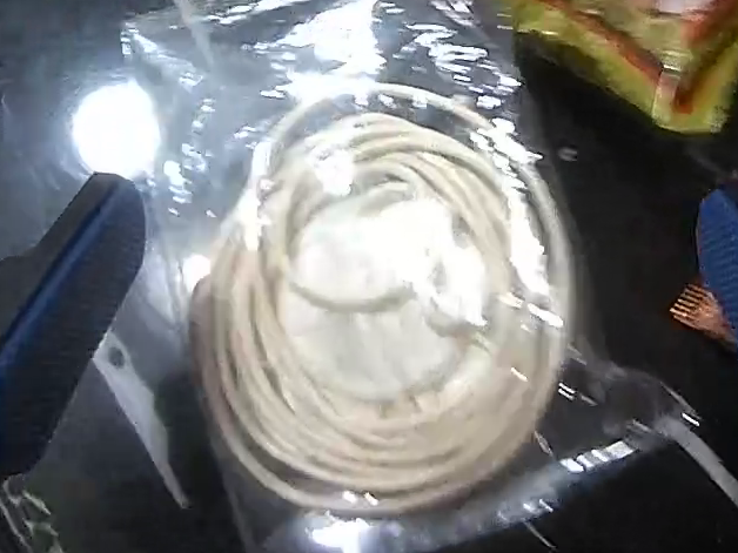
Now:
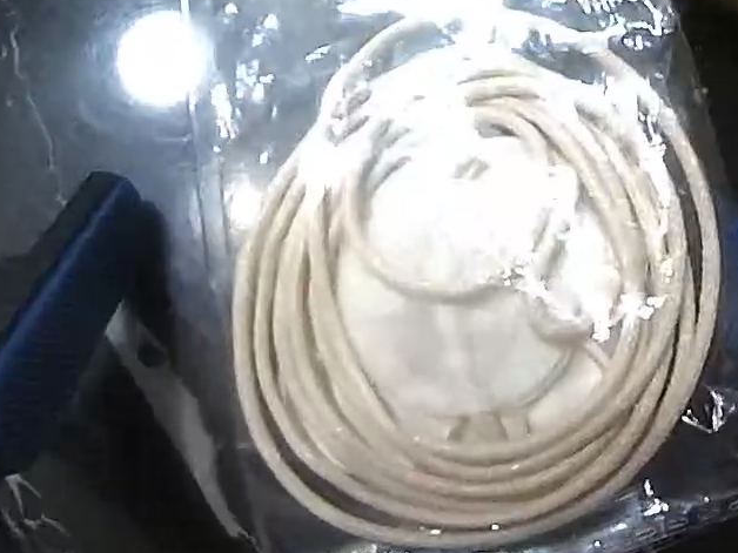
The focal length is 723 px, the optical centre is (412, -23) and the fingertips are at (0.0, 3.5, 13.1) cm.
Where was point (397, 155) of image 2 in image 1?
[316, 202]
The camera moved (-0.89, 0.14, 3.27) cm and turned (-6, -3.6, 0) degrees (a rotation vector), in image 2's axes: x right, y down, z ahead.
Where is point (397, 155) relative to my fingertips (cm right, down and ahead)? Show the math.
In image 1: (316, 202)
Lens distortion: too large to triangulate
Depth ≈ 10.3 cm
Right of the camera = (x - centre x) * depth / focal length = (397 - 412) * 10.3 / 723 = -0.2 cm
Down from the camera = (y - centre y) * depth / focal length = (155 - (-23)) * 10.3 / 723 = 2.5 cm
From the fingertips = (right, down, depth) - fingertips = (-0.2, 2.5, 10.3) - (0.0, 3.5, 13.1) = (-0.2, -1.0, -2.8) cm
Between the fingers? maybe
